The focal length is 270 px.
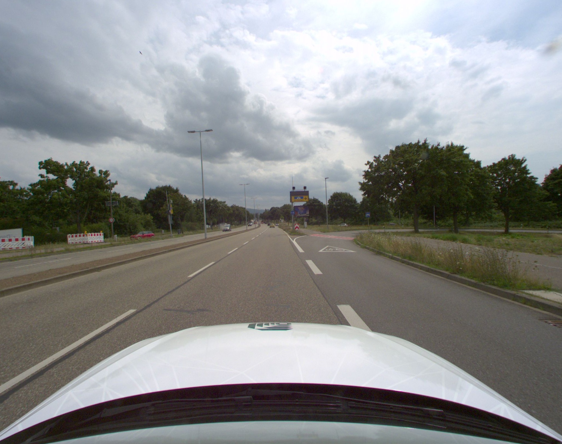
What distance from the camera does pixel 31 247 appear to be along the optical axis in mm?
15853

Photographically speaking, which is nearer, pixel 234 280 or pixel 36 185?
pixel 234 280

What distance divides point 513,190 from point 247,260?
54.8 m

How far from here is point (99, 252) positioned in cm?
1743

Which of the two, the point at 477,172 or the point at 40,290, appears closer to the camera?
the point at 40,290

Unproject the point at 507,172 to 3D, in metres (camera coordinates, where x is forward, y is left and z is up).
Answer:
(44.98, -36.28, 7.88)

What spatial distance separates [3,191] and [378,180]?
2307 inches

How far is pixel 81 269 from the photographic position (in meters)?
8.24

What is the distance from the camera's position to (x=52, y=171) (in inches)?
1317

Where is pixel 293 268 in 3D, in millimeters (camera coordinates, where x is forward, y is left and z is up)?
(8871, -393, -1531)

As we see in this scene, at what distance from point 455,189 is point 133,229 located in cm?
5307

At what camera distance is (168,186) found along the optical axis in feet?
219

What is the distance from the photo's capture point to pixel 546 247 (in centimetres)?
1098

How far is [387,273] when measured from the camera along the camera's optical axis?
316 inches

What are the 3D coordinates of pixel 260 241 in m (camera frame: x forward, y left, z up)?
(22.11, 1.79, -1.62)

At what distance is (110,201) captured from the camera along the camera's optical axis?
1504 inches

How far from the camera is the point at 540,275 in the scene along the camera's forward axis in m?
6.79

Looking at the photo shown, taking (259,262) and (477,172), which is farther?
(477,172)

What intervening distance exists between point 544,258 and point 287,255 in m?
8.97

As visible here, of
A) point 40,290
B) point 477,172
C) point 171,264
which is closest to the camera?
point 40,290

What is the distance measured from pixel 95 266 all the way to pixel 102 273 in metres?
0.80

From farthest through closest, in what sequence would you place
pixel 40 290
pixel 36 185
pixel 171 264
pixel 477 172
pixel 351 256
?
pixel 477 172, pixel 36 185, pixel 351 256, pixel 171 264, pixel 40 290

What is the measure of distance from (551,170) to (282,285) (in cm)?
6246
